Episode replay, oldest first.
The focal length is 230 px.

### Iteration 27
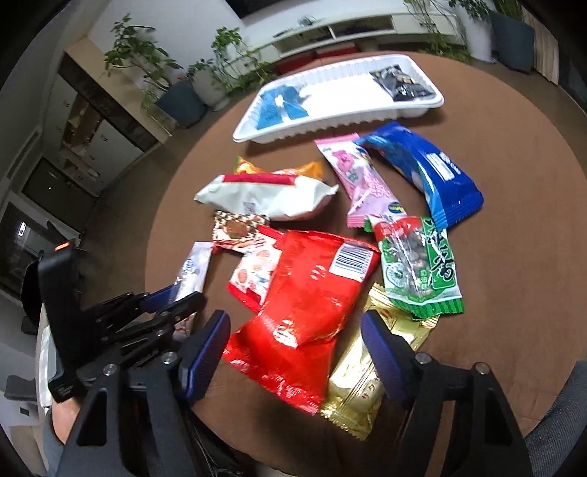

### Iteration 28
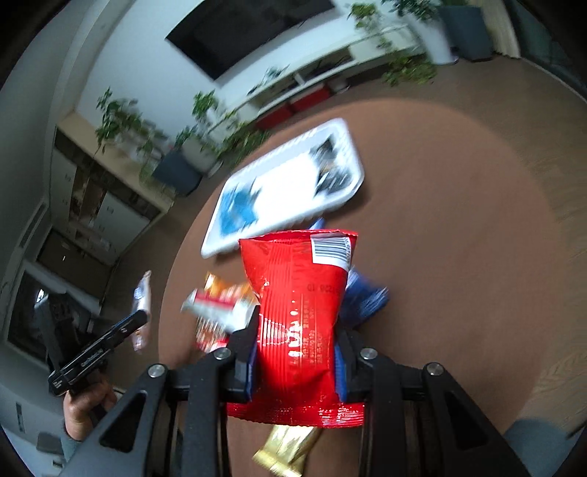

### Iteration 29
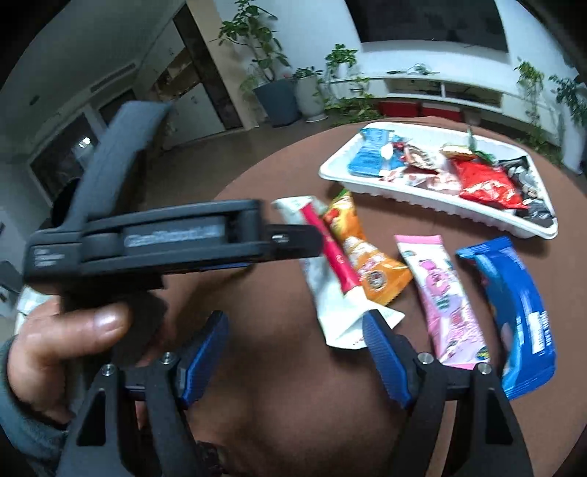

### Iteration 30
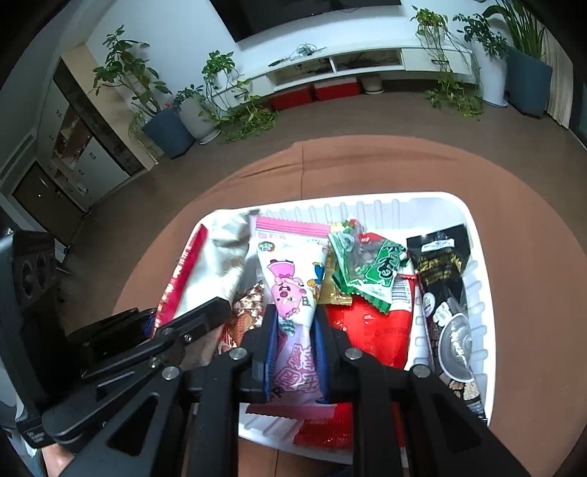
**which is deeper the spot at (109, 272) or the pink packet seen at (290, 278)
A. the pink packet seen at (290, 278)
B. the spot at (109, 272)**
B

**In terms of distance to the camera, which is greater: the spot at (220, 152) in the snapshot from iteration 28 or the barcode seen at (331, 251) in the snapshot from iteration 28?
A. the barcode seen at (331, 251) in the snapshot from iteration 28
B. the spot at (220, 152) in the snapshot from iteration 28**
B

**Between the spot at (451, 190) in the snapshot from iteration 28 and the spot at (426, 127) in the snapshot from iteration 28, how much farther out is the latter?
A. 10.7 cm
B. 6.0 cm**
B

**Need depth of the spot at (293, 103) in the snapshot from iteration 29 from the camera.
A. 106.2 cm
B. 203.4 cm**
B

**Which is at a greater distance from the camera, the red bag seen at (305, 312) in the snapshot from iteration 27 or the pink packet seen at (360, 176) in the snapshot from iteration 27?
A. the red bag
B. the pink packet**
B

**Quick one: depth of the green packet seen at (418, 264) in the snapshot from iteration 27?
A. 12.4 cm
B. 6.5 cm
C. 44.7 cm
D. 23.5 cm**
A

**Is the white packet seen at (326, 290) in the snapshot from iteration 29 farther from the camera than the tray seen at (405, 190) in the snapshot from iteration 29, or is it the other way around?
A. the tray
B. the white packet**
A

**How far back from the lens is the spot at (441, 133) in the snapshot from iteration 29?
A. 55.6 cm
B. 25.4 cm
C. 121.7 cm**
B

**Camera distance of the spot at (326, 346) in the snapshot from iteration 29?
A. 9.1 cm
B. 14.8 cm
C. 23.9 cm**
B

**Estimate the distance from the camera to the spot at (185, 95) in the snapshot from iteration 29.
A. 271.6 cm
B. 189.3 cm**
A

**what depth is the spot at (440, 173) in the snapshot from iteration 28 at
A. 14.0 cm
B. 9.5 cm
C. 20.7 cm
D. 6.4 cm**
C

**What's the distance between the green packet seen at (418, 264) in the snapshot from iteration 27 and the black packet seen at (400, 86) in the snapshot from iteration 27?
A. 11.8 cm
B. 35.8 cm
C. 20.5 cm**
C

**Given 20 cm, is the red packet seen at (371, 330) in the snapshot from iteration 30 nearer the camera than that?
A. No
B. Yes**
B

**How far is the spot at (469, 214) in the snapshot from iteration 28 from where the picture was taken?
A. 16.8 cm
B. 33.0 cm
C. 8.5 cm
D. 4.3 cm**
A

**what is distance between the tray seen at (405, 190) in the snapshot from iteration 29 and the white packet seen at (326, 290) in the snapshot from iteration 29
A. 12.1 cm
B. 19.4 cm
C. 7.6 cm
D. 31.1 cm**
A

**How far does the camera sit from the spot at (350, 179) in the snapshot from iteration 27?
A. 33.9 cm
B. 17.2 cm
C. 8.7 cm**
B

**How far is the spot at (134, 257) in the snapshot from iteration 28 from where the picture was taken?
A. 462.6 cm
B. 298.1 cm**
B

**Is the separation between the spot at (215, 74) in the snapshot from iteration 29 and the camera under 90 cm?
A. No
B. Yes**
A

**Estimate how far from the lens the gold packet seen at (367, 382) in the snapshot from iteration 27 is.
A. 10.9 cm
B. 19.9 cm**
A

